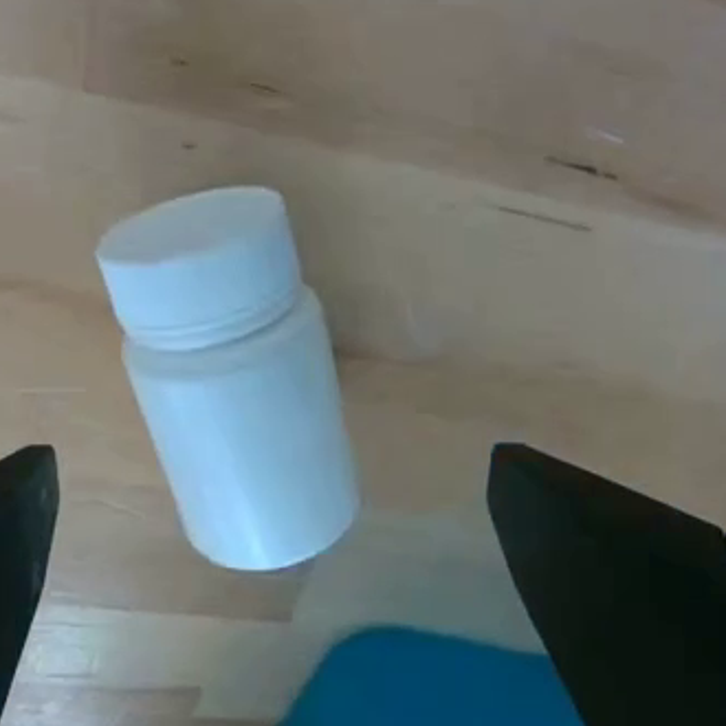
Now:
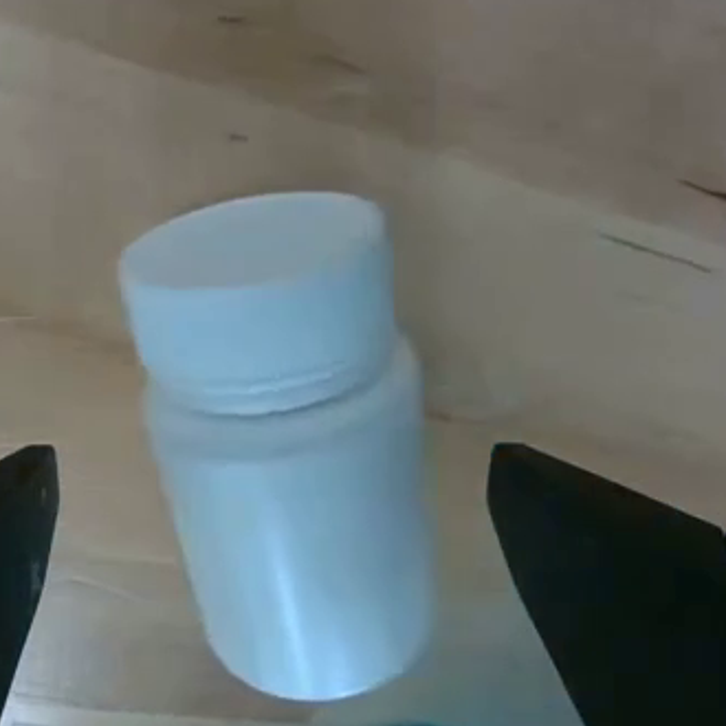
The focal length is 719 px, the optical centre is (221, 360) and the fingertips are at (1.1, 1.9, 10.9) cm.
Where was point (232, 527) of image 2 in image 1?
[190, 434]
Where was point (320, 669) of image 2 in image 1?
[267, 545]
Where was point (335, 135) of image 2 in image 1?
[264, 140]
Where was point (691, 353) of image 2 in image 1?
[581, 296]
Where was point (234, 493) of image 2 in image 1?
[187, 408]
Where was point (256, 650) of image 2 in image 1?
[216, 530]
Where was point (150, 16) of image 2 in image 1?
[117, 63]
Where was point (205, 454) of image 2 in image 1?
[165, 381]
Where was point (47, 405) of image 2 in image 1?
[58, 359]
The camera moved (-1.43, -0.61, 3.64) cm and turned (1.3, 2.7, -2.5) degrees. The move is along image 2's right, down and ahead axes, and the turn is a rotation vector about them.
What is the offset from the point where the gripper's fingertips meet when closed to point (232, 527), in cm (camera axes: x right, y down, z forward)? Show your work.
In image 1: (190, 434)
Lens distortion: small
Without the rotation = (190, 434) rotated by (-1.3, -2.7, 2.5) degrees = (152, 449)
Shift in x = 152 - 232 = -80 px
Pixels from centre = 152 - 221 = -69 px
Depth = (focal length * move right - pixels from centre * move ahead) / shift = (719 * (-1.43) - (-69) * 3.64) / (-80) = (-1028.17 - (-251.16)) / (-80) = -777.01 / (-80) = 9.7 cm
Right of the camera = (x - centre x) * depth / focal length = (232 - 221) * 9.7 / 719 = 0.1 cm
Down from the camera = (y - centre y) * depth / focal length = (527 - 360) * 9.7 / 719 = 2.3 cm
From the fingertips = (right, down, depth) - fingertips = (0.1, 2.3, 9.7) - (1.1, 1.9, 10.9) = (-1.0, 0.4, -1.2) cm
Would the fingertips close on that exact spot? yes
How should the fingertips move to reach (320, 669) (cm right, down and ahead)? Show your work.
In image 1: (267, 545)
Lens distortion: small
Without the rotation = (267, 545) rotated by (-1.3, -2.7, 2.5) degrees = (225, 563)
Shift in y = 563 - 669 = -106 px
Pixels from centre = 563 - 360 = 203 px
Depth = (focal length * move down - pixels from centre * move ahead) / shift = (719 * (-0.61) - 203 * 3.64) / (-106) = (-438.59 - 738.92) / (-106) = -1177.51 / (-106) = 11.1 cm
Right of the camera = (x - centre x) * depth / focal length = (320 - 221) * 11.1 / 719 = 1.5 cm
Down from the camera = (y - centre y) * depth / focal length = (669 - 360) * 11.1 / 719 = 4.8 cm
From the fingertips = (right, down, depth) - fingertips = (1.5, 4.8, 11.1) - (1.1, 1.9, 10.9) = (0.4, 2.9, 0.2) cm
Would the fingertips close on that exact spot? no
